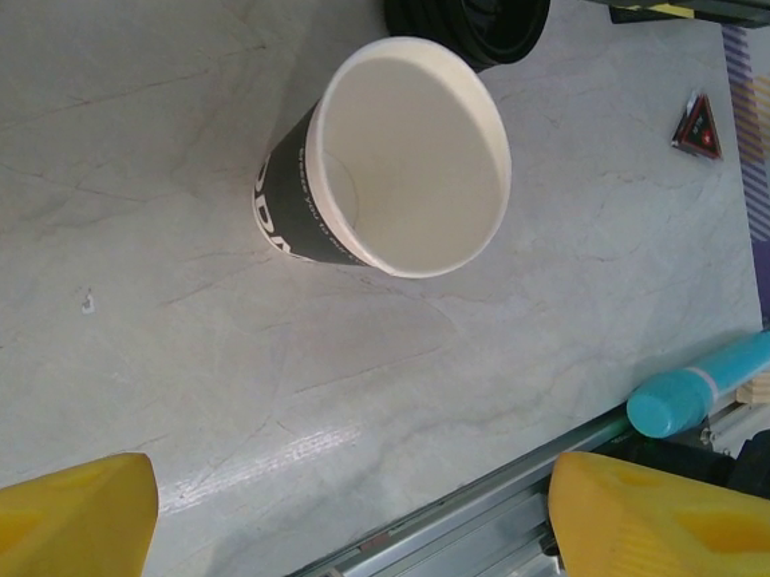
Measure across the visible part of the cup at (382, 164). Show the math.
Real span ≈ 8.4 cm
Opposite edges: (313, 108), (484, 247)
Span in pixels = √((484 − 313)² + (247 − 108)²) = 220 px
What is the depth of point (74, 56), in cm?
23.7
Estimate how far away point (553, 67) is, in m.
0.388
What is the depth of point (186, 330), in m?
0.258
